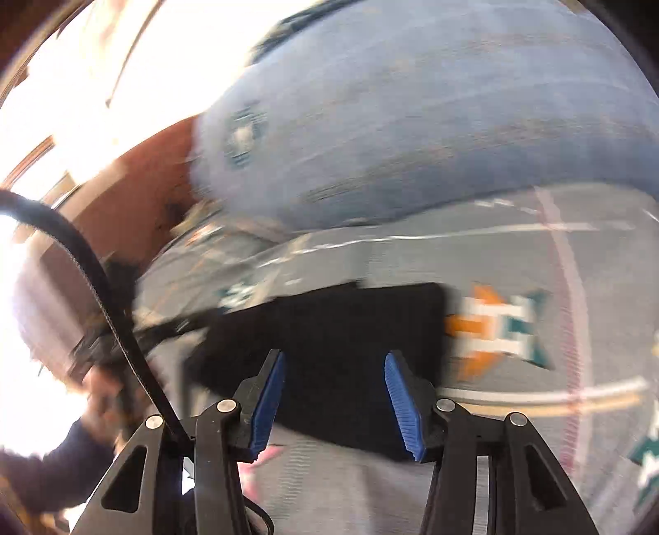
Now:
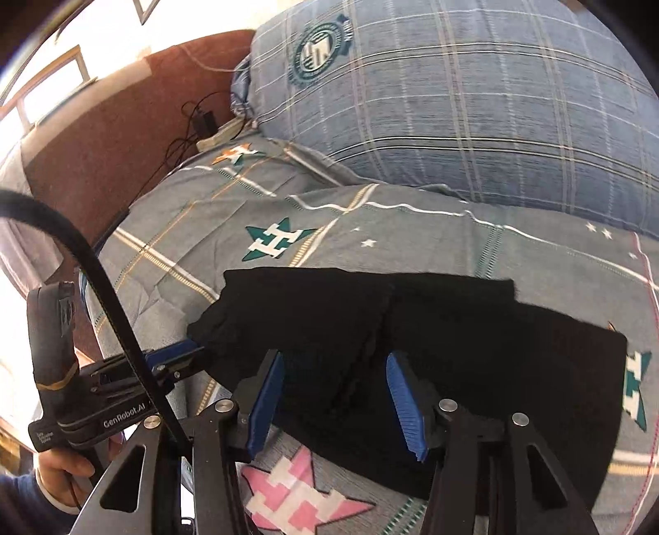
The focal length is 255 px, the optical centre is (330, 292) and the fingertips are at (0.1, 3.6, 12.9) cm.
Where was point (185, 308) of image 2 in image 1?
[181, 350]
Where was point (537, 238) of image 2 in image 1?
[422, 237]
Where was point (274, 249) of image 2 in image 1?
[238, 301]
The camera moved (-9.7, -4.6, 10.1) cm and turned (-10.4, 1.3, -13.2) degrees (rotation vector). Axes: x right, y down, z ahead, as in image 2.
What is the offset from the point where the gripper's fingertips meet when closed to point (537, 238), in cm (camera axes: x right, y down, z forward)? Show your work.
Same point in image 1: (422, 237)
Lens distortion: too large to triangulate
Estimated depth ≈ 21.6 cm
Right of the camera ≈ 23.7 cm
Down from the camera ≈ -6.1 cm
Offset = (right, down, depth) - fingertips = (23.7, -6.1, 21.6) - (0.1, 3.6, 12.9) = (23.6, -9.7, 8.7) cm
Is that point where the fingertips would close? no
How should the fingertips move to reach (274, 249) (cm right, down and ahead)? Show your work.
Same point in image 1: (238, 301)
Lens distortion: too large to triangulate
Estimated depth ≈ 36.1 cm
Right of the camera ≈ -8.1 cm
Down from the camera ≈ -6.3 cm
Offset = (right, down, depth) - fingertips = (-8.1, -6.3, 36.1) - (0.1, 3.6, 12.9) = (-8.2, -9.9, 23.2) cm
Is that point where the fingertips would close? no
